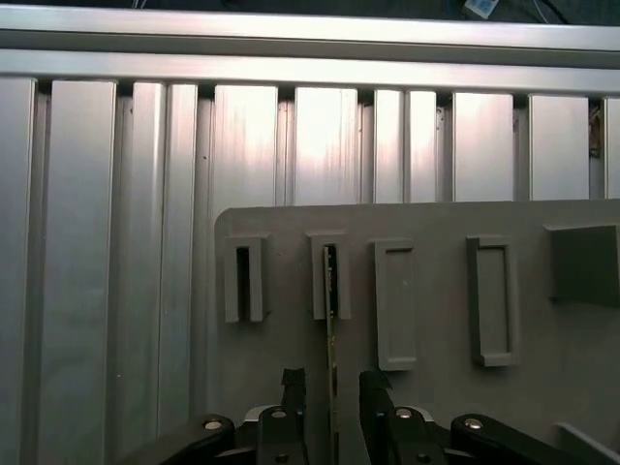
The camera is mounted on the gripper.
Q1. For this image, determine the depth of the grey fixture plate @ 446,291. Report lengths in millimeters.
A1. Roughly 181mm.

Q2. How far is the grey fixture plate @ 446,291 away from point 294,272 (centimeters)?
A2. Approximately 7.2cm.

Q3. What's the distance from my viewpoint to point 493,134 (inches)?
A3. Maybe 7.6in.

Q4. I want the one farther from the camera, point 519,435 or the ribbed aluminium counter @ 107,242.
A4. the ribbed aluminium counter @ 107,242

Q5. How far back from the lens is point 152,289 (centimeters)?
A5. Close to 18.6cm.

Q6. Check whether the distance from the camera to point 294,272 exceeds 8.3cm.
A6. Yes.

